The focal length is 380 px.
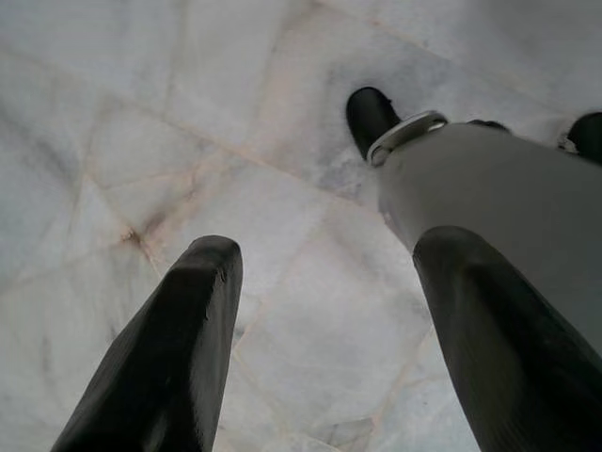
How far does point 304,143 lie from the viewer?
598 mm

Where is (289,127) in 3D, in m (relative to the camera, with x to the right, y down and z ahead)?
(-0.023, -0.153, 0.594)

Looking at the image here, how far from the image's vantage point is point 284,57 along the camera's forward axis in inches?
22.38

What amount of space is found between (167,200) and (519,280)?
2.077 ft

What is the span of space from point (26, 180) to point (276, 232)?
448 millimetres

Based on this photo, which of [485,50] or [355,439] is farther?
[355,439]

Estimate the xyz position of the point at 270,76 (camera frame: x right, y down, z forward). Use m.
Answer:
(-0.050, -0.226, 0.577)

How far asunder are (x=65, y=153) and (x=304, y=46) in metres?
0.436

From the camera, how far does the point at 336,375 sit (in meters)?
0.692

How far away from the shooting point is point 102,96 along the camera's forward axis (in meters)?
0.610

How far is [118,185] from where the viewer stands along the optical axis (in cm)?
64.5

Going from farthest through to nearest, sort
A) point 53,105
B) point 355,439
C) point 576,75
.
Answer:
point 355,439, point 53,105, point 576,75

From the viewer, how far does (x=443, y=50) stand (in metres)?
0.547

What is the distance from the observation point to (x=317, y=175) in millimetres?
608

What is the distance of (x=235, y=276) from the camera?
95 millimetres

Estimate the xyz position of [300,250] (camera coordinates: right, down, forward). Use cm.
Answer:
(-0.5, 4.0, 64.3)

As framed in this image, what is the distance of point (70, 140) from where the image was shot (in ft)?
2.086

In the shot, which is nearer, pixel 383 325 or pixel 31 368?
pixel 383 325

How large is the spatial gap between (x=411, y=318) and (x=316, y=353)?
179mm

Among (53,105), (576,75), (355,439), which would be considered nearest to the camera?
(576,75)

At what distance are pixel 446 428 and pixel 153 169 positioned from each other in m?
0.692

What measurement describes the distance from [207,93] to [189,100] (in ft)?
0.102

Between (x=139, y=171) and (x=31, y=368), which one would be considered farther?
(x=31, y=368)
